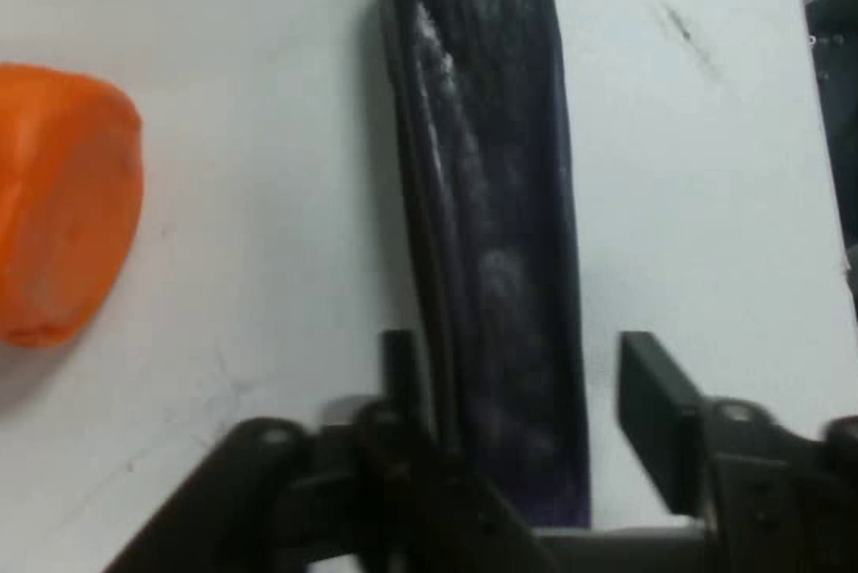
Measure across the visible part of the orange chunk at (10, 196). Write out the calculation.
Physical span: about 5.7 cm
Edge pixels: (10, 65), (10, 344)
Span in the image = 344 - 65 = 279 px
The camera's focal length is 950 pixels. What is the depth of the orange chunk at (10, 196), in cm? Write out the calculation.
Distance = focal length * physical span / span in the image = 950 * 5.7 / 279 = 19.4 cm
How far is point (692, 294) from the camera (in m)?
0.24
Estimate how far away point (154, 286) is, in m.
0.24
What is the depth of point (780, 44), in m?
0.25
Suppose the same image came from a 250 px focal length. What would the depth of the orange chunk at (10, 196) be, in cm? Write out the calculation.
Distance = focal length * physical span / span in the image = 250 * 5.7 / 279 = 5.1 cm
